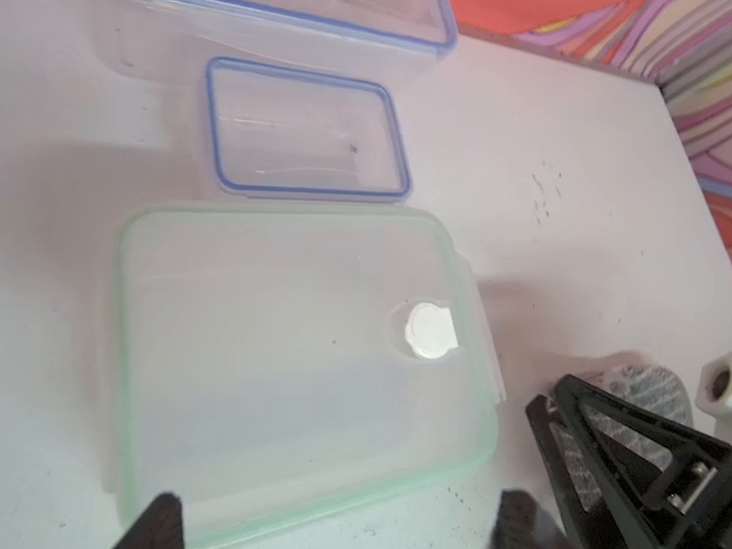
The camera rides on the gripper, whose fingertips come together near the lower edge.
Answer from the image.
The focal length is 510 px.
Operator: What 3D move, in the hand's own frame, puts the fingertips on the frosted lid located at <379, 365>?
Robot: The hand-frame displacement from the fingertips to the frosted lid located at <379, 365> is 2.0 centimetres right, 8.6 centimetres down and 14.4 centimetres forward.
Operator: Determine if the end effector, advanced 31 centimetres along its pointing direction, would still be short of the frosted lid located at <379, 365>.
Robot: Nope.
